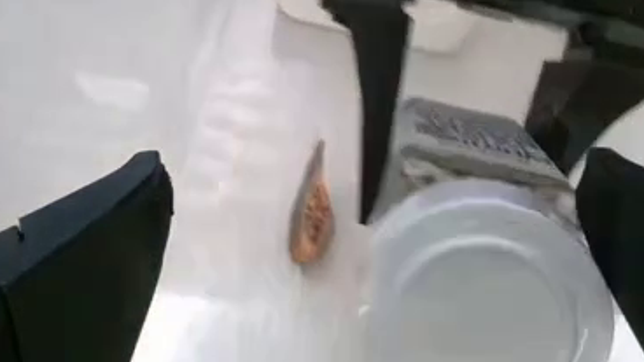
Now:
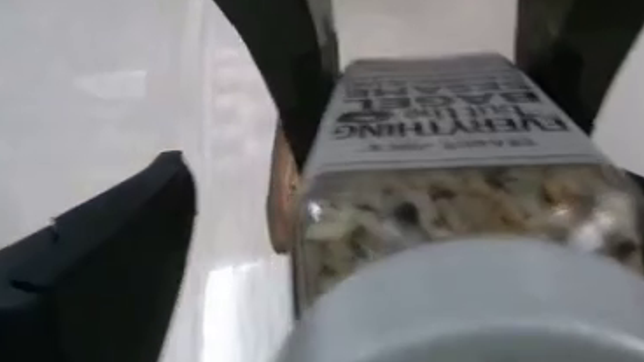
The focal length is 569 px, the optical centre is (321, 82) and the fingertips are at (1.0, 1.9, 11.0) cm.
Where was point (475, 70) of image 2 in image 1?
[497, 124]
